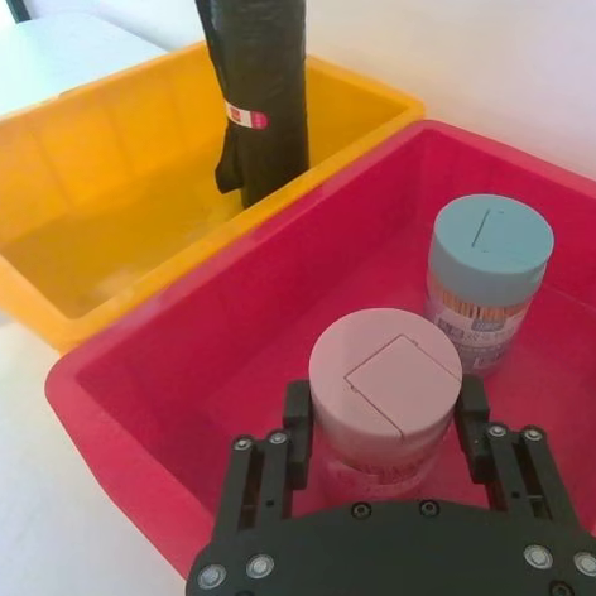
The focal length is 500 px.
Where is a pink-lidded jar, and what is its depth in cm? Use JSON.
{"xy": [384, 380], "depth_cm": 15.6}
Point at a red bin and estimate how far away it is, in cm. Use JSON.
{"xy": [111, 380], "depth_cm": 18.5}
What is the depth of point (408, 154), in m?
0.279
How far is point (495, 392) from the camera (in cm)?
24.8
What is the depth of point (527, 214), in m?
0.208
